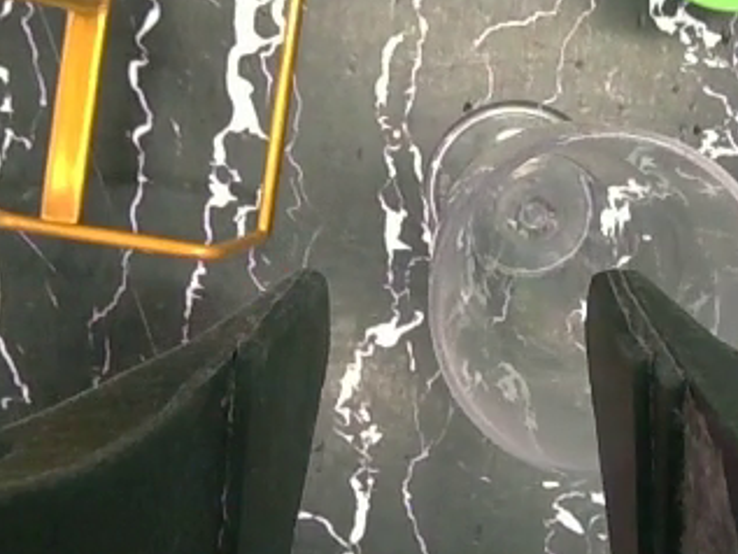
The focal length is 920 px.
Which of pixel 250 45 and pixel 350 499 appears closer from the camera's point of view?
pixel 250 45

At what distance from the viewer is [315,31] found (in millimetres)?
336

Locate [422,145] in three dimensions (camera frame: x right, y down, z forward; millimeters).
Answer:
(20, -49, 340)

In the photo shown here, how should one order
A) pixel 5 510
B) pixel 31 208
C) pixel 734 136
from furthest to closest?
pixel 31 208, pixel 734 136, pixel 5 510

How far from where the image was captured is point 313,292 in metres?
0.15

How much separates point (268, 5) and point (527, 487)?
0.21 metres

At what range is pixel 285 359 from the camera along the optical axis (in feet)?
0.41

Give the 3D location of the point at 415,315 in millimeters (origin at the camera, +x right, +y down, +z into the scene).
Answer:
(18, 14, 351)

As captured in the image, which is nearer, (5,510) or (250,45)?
(5,510)

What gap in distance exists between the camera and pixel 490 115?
335 mm

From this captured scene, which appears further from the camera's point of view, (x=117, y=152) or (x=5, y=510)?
(x=117, y=152)

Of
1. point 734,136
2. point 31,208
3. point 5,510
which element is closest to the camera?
point 5,510

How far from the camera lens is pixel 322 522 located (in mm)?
368

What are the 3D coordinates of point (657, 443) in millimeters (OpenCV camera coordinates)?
(32, 19, 100)

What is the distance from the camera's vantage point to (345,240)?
348 mm

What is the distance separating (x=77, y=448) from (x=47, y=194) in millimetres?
242

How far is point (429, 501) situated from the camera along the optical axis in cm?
36.3

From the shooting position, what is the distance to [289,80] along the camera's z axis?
339 mm

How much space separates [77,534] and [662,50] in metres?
0.31

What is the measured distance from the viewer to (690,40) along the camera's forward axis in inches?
12.76

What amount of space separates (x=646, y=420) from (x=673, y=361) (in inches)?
0.45

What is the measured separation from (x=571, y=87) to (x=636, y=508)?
0.24 meters

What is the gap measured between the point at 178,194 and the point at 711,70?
204mm
